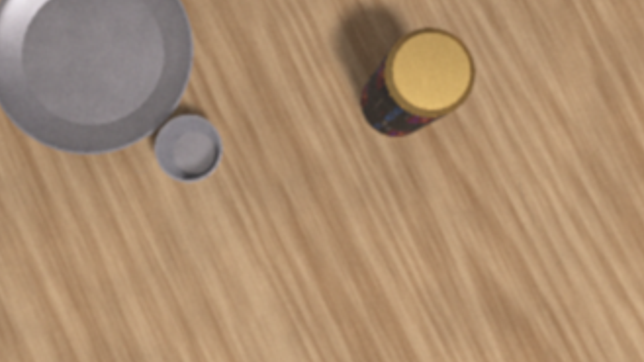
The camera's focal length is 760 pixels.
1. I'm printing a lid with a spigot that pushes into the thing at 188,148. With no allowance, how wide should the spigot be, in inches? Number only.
1.7
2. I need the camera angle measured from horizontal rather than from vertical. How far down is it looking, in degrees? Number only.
86
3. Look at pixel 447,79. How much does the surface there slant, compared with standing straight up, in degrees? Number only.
90
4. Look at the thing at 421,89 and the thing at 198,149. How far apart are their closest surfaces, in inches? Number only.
4.1
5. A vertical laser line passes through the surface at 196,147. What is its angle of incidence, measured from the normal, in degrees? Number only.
0
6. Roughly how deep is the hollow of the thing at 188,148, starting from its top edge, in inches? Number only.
1.4
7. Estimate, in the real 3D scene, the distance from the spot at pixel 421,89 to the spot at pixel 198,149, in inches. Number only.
7.6
